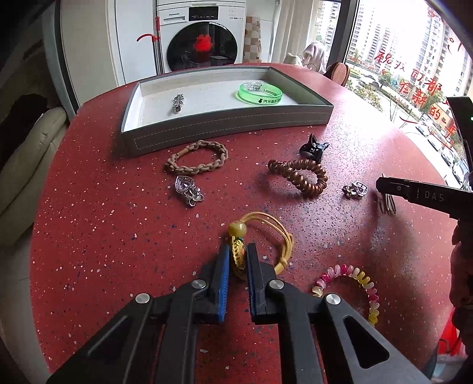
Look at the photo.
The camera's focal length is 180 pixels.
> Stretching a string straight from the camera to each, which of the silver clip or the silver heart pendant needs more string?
The silver clip
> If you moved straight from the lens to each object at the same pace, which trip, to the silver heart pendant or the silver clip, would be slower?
The silver clip
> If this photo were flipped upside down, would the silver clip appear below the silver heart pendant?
Yes
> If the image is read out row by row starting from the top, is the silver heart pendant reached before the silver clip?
No
